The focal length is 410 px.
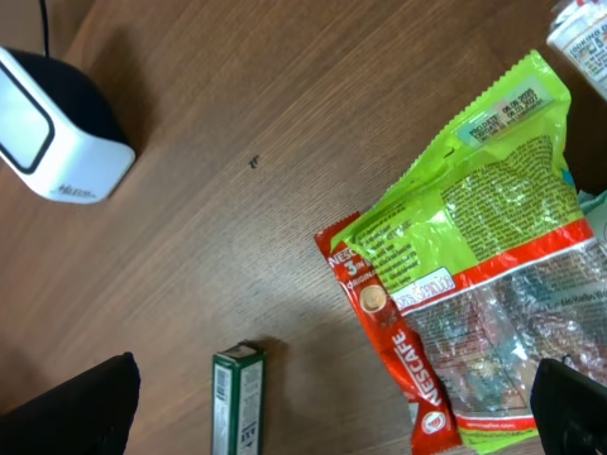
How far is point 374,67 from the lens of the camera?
257 millimetres

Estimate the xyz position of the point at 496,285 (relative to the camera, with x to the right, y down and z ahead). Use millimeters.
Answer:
(90, 27, 184)

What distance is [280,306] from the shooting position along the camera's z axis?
315 mm

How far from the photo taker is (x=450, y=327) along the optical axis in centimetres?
20.7

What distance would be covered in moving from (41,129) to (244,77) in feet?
0.59

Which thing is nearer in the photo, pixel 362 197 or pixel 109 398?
pixel 109 398

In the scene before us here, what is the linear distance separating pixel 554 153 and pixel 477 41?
9.3 centimetres

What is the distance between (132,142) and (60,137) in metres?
0.06

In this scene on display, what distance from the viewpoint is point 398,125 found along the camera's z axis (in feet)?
0.82

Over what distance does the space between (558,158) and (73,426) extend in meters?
0.19

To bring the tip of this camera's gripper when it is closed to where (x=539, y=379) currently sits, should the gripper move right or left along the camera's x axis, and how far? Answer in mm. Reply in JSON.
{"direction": "right", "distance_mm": 46}

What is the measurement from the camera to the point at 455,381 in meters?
0.21

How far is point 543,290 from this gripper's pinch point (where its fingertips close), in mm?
122

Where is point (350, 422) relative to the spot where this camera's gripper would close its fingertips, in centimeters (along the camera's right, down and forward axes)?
(2.7, 10.3, 19.3)

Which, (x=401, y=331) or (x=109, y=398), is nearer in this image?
(x=109, y=398)

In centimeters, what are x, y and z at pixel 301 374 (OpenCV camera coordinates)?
(-0.1, 11.0, 30.8)

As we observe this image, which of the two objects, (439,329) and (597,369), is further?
(439,329)

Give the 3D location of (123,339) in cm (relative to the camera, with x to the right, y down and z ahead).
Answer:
(-18.3, 11.4, 43.3)

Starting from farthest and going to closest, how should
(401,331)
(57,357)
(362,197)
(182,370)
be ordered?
(57,357)
(182,370)
(362,197)
(401,331)

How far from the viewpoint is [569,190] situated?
0.16m

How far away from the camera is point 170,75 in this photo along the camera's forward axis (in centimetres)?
36.3

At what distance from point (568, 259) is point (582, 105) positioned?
0.298 feet

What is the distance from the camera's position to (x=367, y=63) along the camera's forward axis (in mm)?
259

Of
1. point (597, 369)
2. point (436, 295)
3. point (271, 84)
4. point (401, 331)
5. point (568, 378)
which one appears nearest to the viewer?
point (568, 378)

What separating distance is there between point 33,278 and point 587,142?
591 millimetres

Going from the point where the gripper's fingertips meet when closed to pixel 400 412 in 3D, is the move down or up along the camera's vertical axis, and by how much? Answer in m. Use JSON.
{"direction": "down", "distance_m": 0.087}

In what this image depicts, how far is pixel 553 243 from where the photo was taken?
0.16 metres
